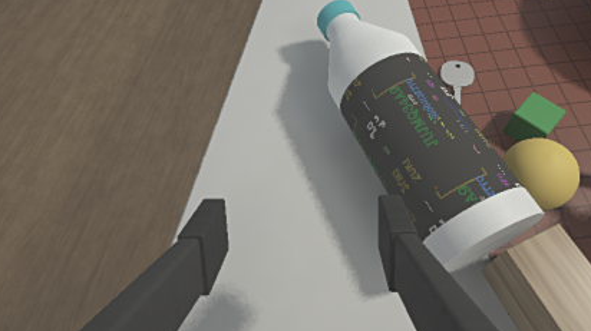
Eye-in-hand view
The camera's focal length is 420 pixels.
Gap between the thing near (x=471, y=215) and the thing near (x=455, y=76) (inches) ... 0.8 inches
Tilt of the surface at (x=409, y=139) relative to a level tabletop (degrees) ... 30 deg
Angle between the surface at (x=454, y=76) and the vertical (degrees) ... 89 deg
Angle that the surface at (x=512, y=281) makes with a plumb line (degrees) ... 0 deg
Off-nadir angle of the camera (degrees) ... 28 deg
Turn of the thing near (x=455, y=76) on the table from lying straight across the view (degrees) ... 76 deg
